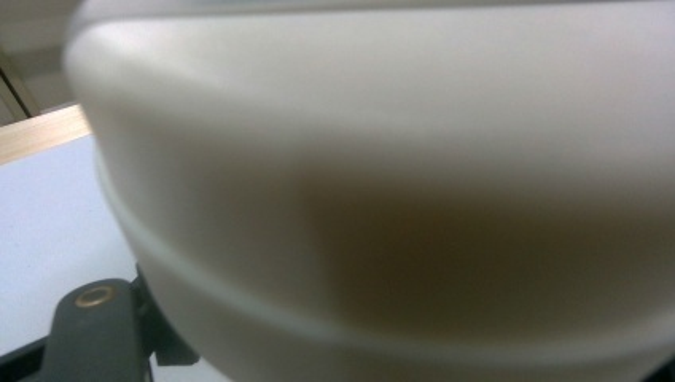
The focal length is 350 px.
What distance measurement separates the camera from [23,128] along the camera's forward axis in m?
0.270

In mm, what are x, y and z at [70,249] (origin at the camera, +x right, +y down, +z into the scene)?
(-120, 26, 154)

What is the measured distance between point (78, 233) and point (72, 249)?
0.40 inches

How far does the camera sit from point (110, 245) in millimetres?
156

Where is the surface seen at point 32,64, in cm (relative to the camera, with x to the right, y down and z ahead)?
(-92.9, -38.7, 104.5)

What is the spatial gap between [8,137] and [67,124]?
0.123 ft

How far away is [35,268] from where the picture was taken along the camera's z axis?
0.477 ft

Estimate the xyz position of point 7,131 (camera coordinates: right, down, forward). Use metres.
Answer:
(-0.255, -0.046, 0.265)

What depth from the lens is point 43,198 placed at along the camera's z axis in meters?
0.178

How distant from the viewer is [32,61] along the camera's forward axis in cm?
104.2

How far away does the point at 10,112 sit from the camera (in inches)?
41.21

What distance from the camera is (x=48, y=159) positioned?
202mm

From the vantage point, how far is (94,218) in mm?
168

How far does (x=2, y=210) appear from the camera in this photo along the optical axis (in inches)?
6.68
